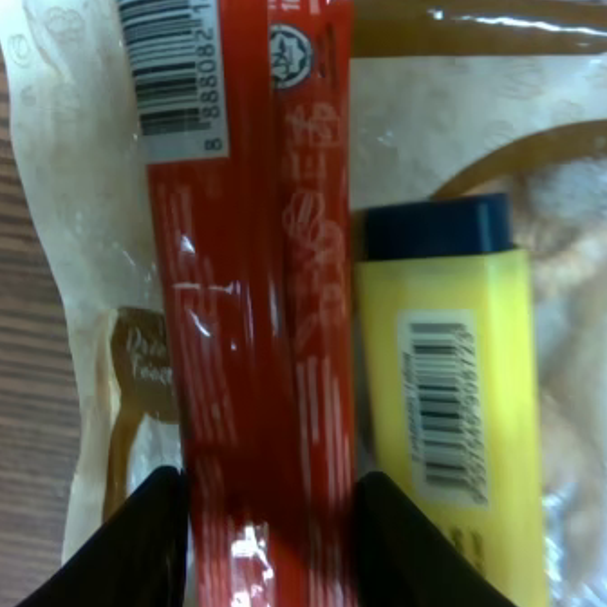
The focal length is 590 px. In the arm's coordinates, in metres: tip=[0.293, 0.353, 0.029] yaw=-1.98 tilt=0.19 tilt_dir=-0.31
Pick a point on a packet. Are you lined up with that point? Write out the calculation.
Packet: at (589, 87)
Spot straight below the gripper: (274, 499)
Offset right in the image: about 0.056 m
Offset up in the image: about 0.065 m
Image right, in the arm's axes = (cos(yaw), sin(yaw)) = (cos(-1.98), sin(-1.98)) = (-0.398, -0.917)
Image up, in the arm's axes = (-sin(yaw), cos(yaw)) = (0.917, -0.398)
Move = offset right * image right + offset up * image up = 0.056 * (-0.398, -0.917) + 0.065 * (0.917, -0.398) = (0.037, -0.077) m
Goal = tip + move = (0.293, 0.353) + (0.037, -0.077) = (0.330, 0.276) m
Distance to move = sqrt(0.037^2 + (-0.077)^2) = 0.085 m
Lined up (within 0.02 m)? 0.085 >= 0.02, so no
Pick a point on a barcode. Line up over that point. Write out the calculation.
Barcode: at (179, 141)
Spot straight below the gripper: (274, 499)
Offset right in the image: about -0.014 m
Offset up in the image: about 0.056 m
Image right, in the arm's axes = (cos(yaw), sin(yaw)) = (cos(-1.98), sin(-1.98)) = (-0.398, -0.917)
Image up, in the arm's axes = (-sin(yaw), cos(yaw)) = (0.917, -0.398)
Move = offset right * image right + offset up * image up = -0.014 * (-0.398, -0.917) + 0.056 * (0.917, -0.398) = (0.057, -0.009) m
Goal = tip + move = (0.293, 0.353) + (0.057, -0.009) = (0.350, 0.344) m
Distance to move = sqrt(0.057^2 + (-0.009)^2) = 0.058 m
Lined up before moving (within 0.02 m)? 0.058 >= 0.02, so no
